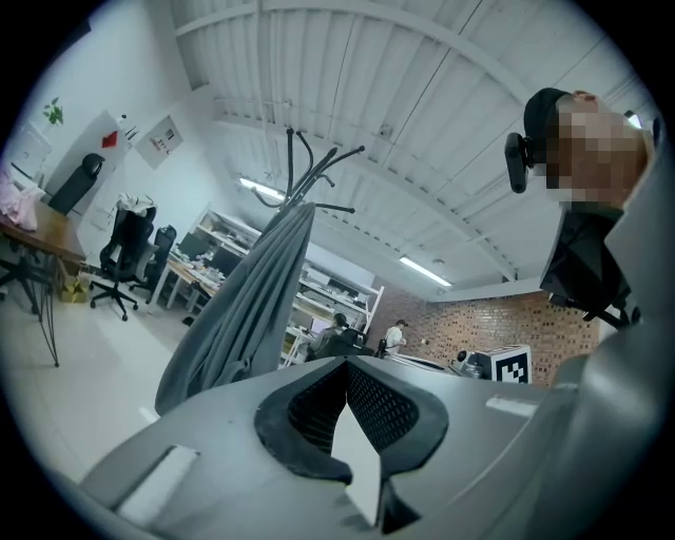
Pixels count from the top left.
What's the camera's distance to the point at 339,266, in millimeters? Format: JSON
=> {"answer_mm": 4797}
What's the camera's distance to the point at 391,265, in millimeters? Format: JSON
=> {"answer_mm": 3547}
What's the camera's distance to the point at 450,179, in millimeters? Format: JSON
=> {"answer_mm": 1406}
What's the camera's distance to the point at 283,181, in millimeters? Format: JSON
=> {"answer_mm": 2685}
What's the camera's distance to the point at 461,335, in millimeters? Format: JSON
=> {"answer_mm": 2514}
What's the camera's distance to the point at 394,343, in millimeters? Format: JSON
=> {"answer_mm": 3248}
